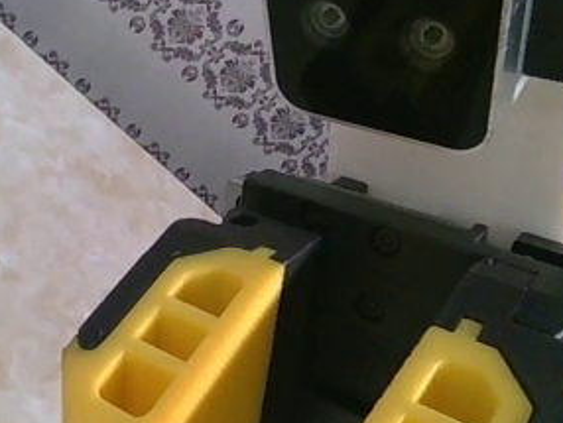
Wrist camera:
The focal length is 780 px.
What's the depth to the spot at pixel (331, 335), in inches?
6.6

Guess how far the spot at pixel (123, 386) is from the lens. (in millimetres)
129

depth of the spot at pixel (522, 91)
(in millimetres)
142

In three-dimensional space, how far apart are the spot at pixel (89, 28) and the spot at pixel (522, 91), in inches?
21.8

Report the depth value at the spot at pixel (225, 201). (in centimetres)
71.2

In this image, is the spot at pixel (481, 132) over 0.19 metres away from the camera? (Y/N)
N

